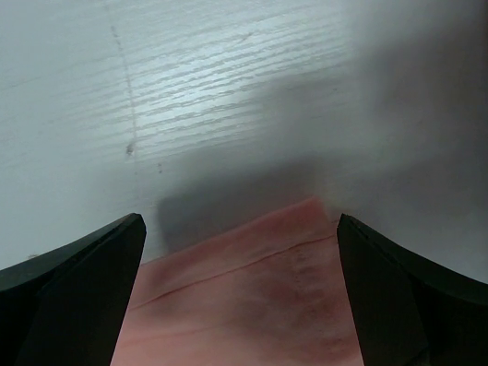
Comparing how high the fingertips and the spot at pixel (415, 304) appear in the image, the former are higher.
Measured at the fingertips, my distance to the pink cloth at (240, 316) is 5.2 cm.
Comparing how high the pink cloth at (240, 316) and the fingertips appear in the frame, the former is lower.
